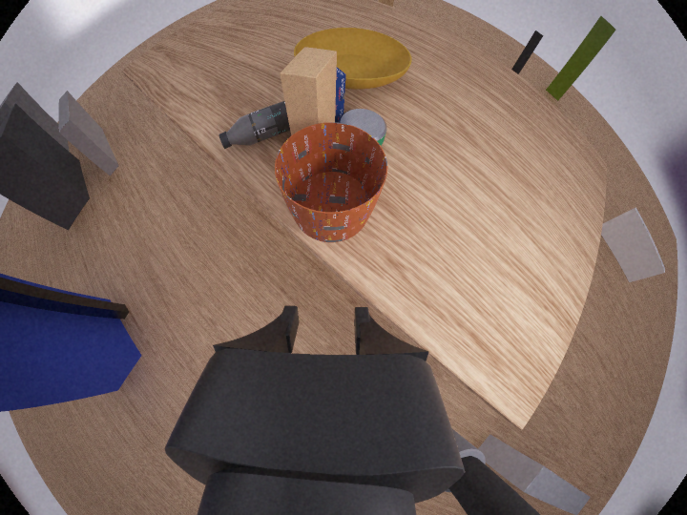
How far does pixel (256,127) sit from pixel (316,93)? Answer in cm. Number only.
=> 16
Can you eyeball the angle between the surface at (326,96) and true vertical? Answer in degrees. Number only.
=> 0
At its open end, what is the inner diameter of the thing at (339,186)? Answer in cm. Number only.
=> 13
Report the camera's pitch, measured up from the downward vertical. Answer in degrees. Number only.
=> 14
